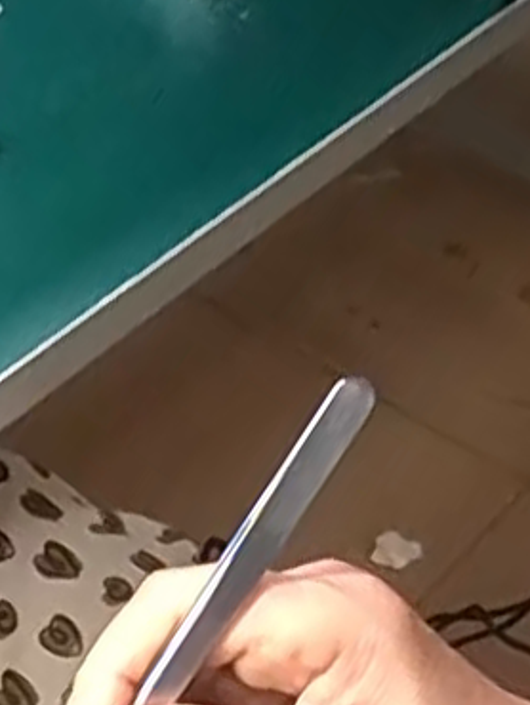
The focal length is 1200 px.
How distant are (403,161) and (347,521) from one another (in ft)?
1.671

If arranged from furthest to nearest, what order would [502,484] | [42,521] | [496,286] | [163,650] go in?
1. [496,286]
2. [502,484]
3. [42,521]
4. [163,650]

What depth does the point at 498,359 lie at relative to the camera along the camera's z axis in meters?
1.319

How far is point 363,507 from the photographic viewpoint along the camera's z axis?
1168 mm

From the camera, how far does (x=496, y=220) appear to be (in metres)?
1.433

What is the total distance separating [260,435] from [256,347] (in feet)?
0.335

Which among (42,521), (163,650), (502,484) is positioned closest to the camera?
(163,650)

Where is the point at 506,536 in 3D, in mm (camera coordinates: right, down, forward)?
(235, 182, 1201)

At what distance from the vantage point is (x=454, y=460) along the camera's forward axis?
3.974 feet

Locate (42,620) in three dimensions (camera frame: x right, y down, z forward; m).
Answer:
(-0.089, 0.107, 0.470)

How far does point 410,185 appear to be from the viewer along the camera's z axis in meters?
1.468

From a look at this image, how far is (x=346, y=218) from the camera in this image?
1.429m

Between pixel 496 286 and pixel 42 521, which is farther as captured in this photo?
pixel 496 286

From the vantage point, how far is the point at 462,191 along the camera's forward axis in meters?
1.423

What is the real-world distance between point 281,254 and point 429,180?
0.693ft

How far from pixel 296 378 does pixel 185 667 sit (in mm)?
1059

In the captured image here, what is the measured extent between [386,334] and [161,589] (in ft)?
3.693

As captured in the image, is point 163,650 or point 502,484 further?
point 502,484

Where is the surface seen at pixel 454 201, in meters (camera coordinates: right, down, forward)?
(0.212, -0.169, 1.427)

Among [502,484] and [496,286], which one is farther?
[496,286]

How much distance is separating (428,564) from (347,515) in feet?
0.311

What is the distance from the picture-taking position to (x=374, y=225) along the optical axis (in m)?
1.403

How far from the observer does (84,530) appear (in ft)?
1.656
